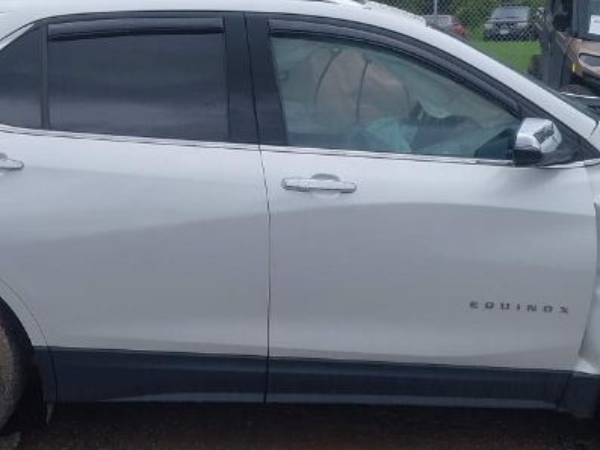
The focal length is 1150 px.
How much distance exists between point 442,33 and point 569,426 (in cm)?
175

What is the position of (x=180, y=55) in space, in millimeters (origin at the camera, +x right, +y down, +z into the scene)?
(-459, -653, 4388)

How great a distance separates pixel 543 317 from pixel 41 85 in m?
2.07

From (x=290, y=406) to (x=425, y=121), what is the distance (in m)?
1.47

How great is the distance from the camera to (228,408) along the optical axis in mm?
5093

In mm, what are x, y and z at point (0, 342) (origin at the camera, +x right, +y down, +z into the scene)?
(-1105, 431, 4265)

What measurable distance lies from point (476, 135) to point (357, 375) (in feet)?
3.30

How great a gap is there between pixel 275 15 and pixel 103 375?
1.51 m

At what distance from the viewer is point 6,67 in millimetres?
4365

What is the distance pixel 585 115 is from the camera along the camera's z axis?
447cm

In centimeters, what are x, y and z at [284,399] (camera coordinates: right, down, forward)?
(-6, 66, 440)

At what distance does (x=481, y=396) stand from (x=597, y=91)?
8.61 metres

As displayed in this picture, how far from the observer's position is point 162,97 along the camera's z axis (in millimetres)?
4335

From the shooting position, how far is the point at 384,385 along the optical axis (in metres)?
4.34

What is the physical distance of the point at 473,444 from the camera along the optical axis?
472 centimetres

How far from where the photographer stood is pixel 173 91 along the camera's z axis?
14.3 feet

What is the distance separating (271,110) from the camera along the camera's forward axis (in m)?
4.31

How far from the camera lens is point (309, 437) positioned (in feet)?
15.7
